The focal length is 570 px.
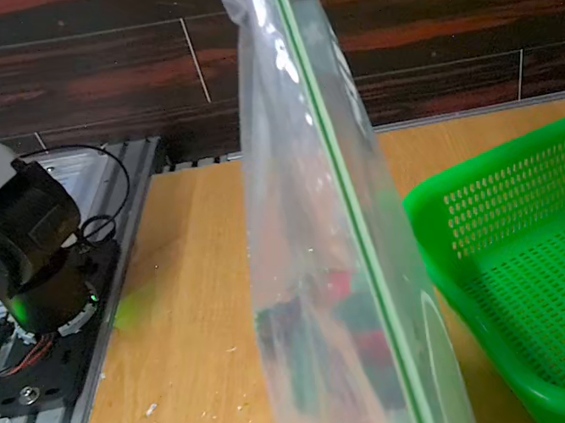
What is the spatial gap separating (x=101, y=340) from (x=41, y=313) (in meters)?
0.055

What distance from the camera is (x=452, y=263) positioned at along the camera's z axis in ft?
1.763

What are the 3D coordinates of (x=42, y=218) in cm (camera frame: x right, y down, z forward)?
(-19.0, 0.7, 55.1)

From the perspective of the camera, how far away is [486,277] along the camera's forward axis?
1.751 feet

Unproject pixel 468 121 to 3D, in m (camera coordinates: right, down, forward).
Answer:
(0.263, -0.120, 0.769)

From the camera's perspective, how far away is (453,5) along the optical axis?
0.763 metres

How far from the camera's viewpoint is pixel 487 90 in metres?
0.832

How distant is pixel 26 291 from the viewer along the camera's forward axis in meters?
0.579

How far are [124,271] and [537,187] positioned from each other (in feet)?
1.479

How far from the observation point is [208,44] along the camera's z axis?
2.662ft

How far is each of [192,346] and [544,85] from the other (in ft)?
2.046

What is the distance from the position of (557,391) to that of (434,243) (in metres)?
0.205

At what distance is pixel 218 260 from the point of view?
65.8 cm

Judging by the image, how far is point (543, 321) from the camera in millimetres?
473

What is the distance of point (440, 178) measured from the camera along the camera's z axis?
51.7 centimetres

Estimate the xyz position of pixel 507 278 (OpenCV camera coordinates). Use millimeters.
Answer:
(222, 62, 523)
